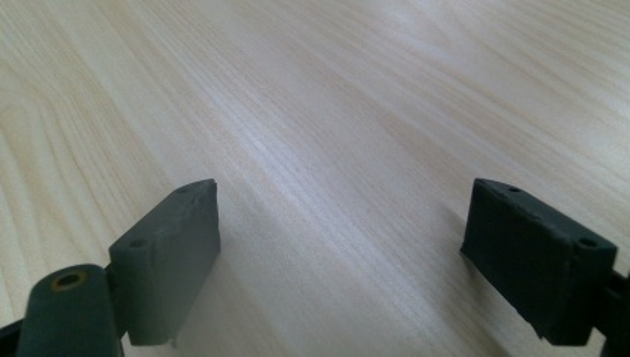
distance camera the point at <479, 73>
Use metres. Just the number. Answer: 0.141
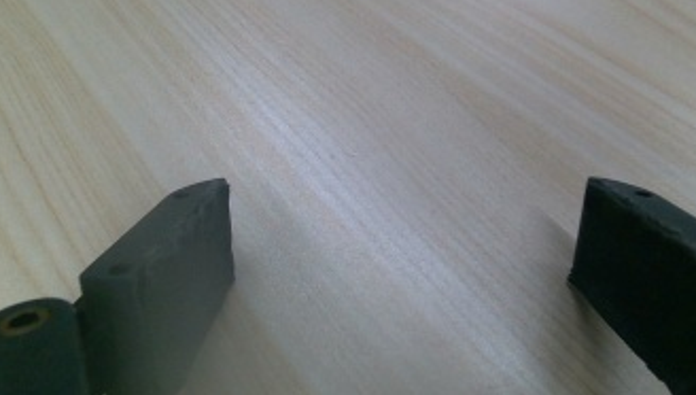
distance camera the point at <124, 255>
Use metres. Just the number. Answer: 0.063
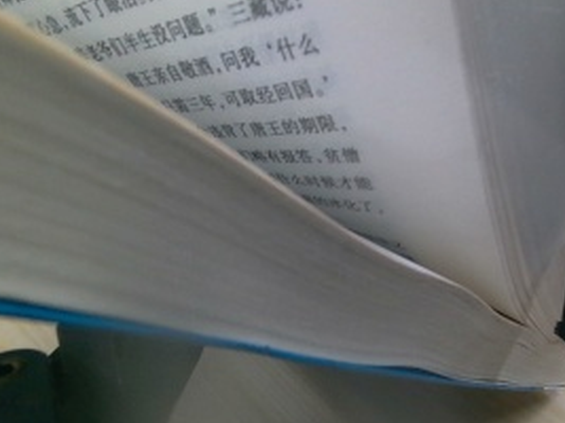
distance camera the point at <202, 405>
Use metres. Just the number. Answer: 0.194
